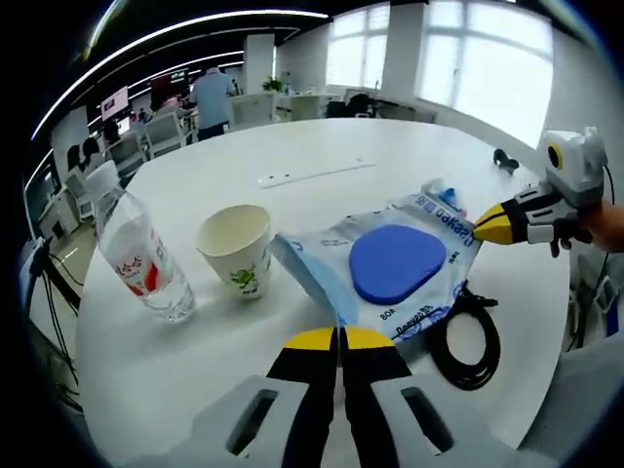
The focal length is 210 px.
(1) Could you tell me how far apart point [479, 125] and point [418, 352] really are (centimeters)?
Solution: 249.6 centimeters
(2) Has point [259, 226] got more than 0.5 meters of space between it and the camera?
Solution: no
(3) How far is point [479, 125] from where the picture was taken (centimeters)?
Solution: 157.8 centimeters
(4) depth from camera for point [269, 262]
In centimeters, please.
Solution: 20.4 centimeters
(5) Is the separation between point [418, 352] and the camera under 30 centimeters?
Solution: yes
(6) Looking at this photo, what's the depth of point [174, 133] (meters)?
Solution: 1.485 meters
